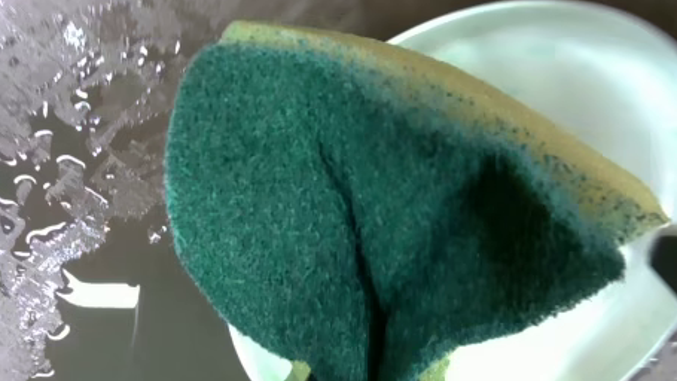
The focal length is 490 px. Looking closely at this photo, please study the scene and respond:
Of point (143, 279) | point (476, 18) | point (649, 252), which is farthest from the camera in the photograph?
point (649, 252)

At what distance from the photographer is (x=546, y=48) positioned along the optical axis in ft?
0.514

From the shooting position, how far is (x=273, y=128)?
0.077 meters

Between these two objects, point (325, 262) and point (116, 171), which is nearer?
point (325, 262)

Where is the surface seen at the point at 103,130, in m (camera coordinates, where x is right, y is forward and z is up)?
(-0.070, 0.150, 0.018)

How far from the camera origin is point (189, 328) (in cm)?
18.3

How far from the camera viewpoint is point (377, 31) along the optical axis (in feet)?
0.487

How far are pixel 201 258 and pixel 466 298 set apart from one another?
4.2cm

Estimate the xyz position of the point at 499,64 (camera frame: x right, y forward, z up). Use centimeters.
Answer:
(5.3, 15.7, 4.1)

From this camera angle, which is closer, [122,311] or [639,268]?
[122,311]

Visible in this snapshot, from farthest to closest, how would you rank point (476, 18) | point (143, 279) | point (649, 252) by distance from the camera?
point (649, 252) → point (143, 279) → point (476, 18)

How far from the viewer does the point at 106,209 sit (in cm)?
16.0

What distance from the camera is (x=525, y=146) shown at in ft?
0.230

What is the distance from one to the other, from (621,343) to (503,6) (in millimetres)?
168

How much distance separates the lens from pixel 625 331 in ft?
0.706

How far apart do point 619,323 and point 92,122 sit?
0.230 metres

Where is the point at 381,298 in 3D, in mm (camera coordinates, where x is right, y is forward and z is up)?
(7, 77, -17)

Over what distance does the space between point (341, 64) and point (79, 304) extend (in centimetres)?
14.4

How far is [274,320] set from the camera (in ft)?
0.254

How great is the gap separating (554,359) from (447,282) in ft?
0.603

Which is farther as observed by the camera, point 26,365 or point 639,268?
point 639,268

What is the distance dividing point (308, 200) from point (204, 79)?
0.025 meters

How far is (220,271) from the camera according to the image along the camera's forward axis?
78 mm
